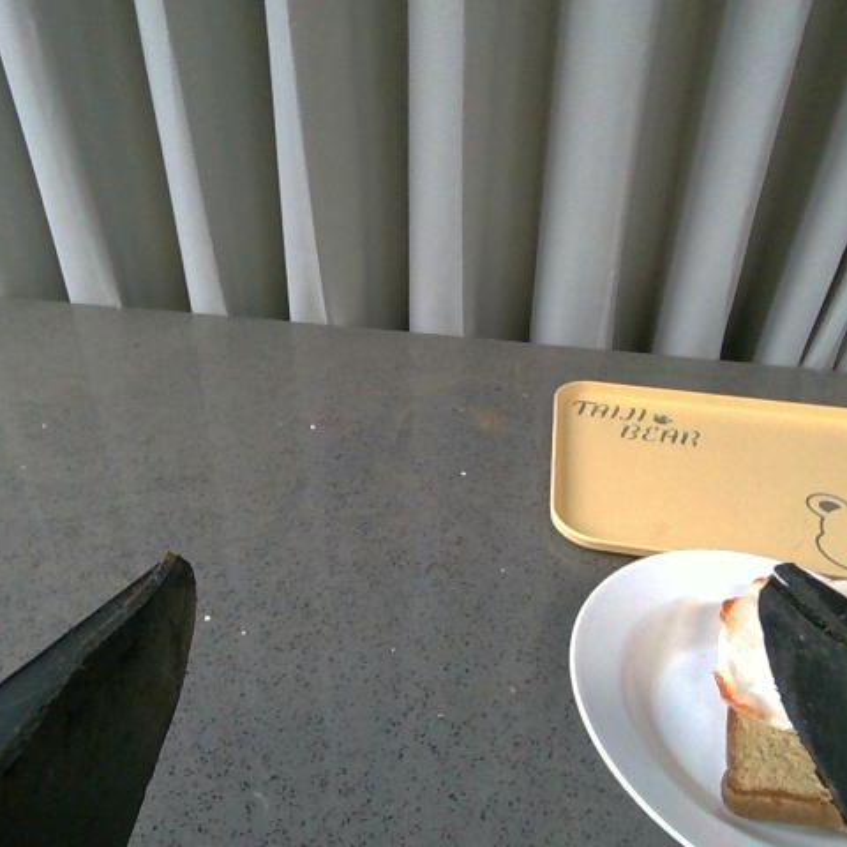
Please report the up or down distance, in the wrist camera image, between the gripper's pointing line and the plate @ x=639, y=678. Use metres. down 0.23 m
How far does the camera sit from the plate @ x=639, y=678, in metres? around 0.37 m
left or right for the plate @ x=639, y=678 right
